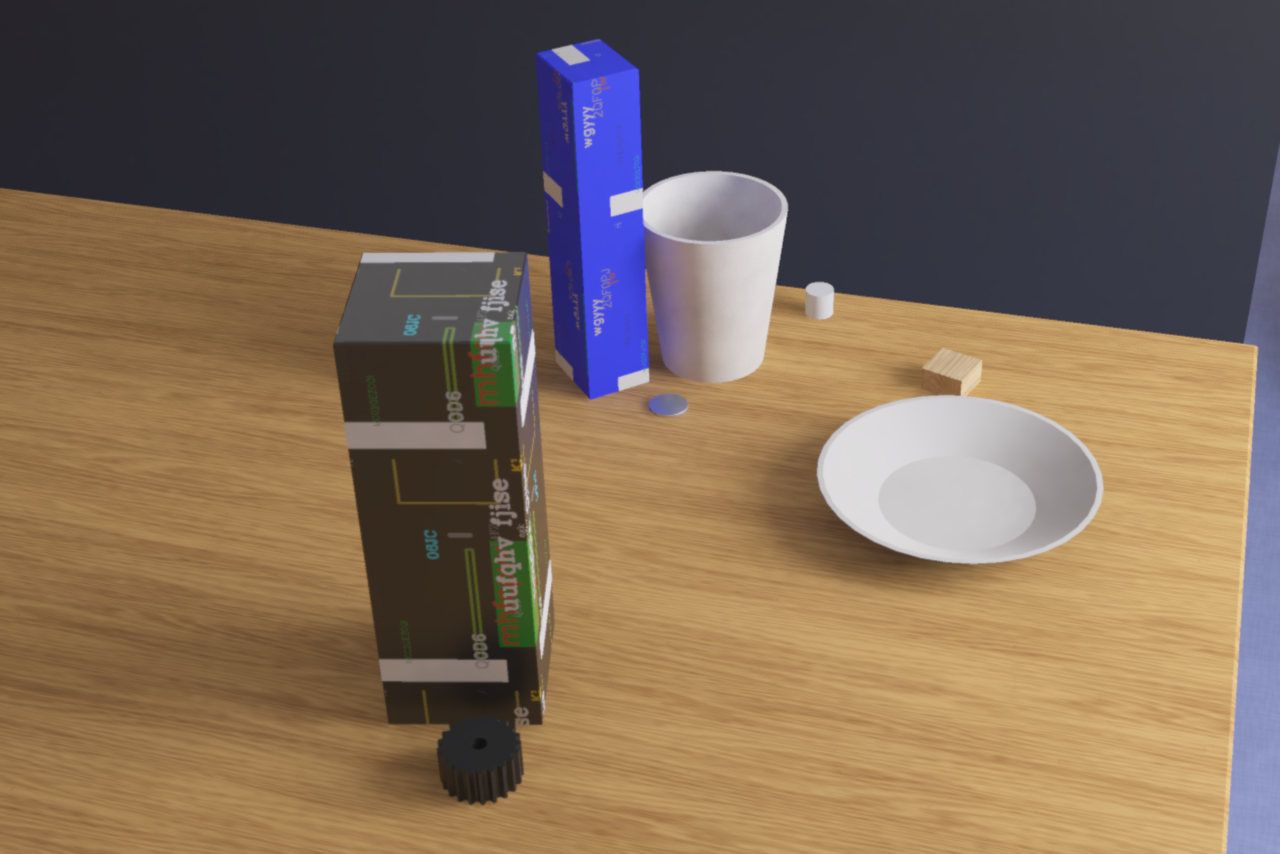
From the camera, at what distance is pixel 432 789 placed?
83.4 centimetres

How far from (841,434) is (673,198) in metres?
0.18

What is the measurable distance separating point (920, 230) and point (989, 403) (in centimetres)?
52.3

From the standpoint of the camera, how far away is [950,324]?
44.83 inches

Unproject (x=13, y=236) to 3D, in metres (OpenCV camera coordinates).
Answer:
(-0.422, -0.128, 1.267)

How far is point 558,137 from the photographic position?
1.01 m

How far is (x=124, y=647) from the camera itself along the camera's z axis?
919mm

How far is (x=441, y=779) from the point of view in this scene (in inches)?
32.94

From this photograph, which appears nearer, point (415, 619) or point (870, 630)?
point (415, 619)

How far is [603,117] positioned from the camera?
98.9 centimetres

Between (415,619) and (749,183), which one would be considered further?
(749,183)

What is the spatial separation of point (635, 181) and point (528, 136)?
0.59 m

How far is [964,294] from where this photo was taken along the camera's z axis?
155.2cm

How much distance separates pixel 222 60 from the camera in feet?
5.37

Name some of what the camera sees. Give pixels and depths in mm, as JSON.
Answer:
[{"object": "coin", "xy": [668, 405], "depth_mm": 1073}]

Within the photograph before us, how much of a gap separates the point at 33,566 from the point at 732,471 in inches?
14.60

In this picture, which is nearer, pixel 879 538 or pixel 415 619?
pixel 415 619

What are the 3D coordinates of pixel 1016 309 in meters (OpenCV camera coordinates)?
(0.310, -0.097, 1.545)
